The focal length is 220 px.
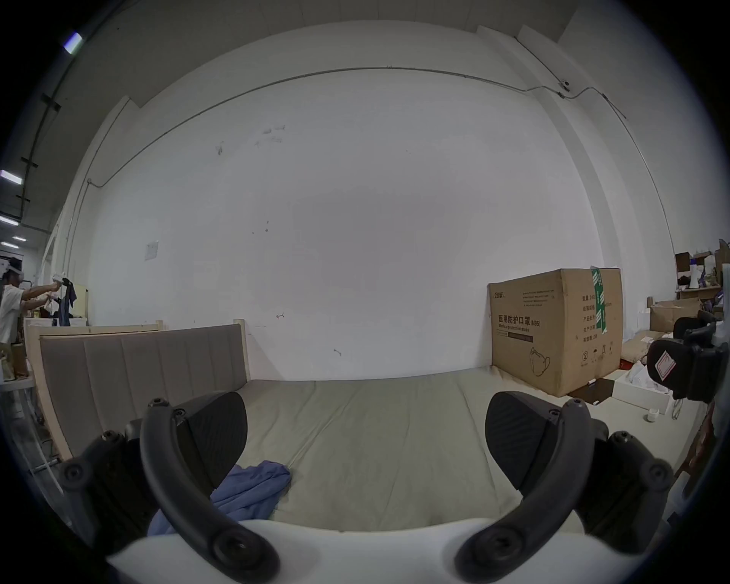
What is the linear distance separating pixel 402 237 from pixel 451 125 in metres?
1.081

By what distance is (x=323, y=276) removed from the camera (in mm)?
1232

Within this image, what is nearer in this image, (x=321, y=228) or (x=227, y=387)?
(x=227, y=387)

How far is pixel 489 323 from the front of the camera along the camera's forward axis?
117.7 cm

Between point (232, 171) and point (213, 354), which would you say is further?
point (232, 171)

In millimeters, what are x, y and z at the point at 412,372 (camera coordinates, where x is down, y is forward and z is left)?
(461, 1171, -270)

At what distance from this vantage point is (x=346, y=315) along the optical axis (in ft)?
3.972

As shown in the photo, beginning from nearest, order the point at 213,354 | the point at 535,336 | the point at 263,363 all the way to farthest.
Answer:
the point at 535,336
the point at 213,354
the point at 263,363

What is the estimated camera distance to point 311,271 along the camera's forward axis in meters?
1.237

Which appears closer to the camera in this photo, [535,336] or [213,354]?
[535,336]

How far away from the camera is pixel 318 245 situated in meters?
1.247

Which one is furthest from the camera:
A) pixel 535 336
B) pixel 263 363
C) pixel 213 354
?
pixel 263 363

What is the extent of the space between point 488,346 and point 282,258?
1373 millimetres

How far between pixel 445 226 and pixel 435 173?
1.280 ft

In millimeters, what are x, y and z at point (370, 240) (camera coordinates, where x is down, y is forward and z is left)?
(-297, 1239, -30)

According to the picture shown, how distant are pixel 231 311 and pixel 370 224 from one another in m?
1.048

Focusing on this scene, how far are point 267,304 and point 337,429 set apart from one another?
871 mm

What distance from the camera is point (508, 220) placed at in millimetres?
1211

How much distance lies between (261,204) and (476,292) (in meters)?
1.500

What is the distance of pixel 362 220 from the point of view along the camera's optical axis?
1.250 meters

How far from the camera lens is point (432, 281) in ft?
3.967

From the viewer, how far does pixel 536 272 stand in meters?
1.170

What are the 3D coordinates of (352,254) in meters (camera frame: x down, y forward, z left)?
(-0.218, 1.236, 0.071)
